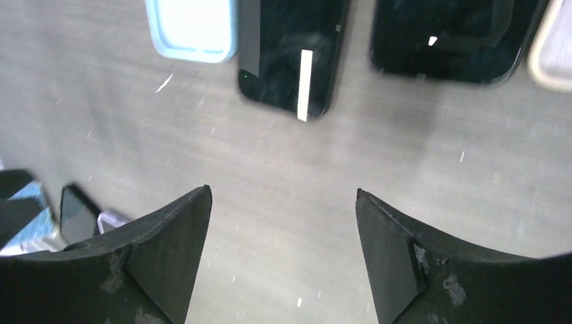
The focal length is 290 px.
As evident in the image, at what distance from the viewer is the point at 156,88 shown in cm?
26.1

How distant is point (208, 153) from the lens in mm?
263

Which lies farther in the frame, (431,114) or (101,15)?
(101,15)

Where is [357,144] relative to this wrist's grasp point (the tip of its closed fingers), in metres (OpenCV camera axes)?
(0.050, -0.029, 0.046)

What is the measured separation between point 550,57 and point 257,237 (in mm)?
241

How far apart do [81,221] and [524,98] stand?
1.702ft

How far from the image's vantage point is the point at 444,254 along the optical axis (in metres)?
0.068

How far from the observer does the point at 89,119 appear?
32.9 centimetres

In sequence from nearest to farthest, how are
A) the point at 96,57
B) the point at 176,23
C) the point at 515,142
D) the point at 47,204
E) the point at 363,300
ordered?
the point at 515,142, the point at 176,23, the point at 363,300, the point at 96,57, the point at 47,204

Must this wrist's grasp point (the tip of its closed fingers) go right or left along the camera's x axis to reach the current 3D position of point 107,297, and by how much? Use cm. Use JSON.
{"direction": "left", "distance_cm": 3.8}

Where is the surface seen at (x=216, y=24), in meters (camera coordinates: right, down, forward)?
(-0.050, -0.096, 0.202)

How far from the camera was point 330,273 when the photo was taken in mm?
252

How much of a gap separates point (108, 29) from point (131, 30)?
3.1cm

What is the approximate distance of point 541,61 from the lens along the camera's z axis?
0.136 metres

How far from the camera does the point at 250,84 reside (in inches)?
8.23

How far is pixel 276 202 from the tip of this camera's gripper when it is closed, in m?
0.101

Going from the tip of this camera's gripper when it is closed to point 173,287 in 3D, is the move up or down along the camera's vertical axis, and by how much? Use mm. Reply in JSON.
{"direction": "down", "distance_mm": 28}

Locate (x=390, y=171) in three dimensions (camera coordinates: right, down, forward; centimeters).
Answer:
(6.8, 0.5, 19.2)

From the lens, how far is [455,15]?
140 mm

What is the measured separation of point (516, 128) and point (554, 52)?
3.8cm

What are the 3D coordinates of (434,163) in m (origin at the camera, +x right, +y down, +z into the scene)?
(0.090, 0.000, 0.178)

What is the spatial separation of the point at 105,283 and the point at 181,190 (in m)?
0.247

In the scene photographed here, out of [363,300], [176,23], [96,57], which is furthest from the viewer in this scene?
[96,57]

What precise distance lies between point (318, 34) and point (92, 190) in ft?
1.236

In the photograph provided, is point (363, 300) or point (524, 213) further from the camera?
point (363, 300)

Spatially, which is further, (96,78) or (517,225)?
(96,78)

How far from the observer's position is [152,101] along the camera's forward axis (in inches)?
10.65
